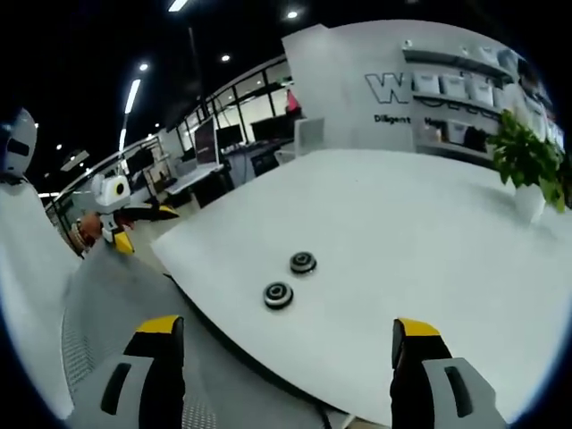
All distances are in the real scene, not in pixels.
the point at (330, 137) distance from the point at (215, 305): 2.7 metres
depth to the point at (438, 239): 0.3 metres
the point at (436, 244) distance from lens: 0.3 metres
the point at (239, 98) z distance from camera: 3.5 metres
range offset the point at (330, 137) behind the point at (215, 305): 2.1 metres
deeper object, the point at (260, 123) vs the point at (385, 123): The point at (260, 123)
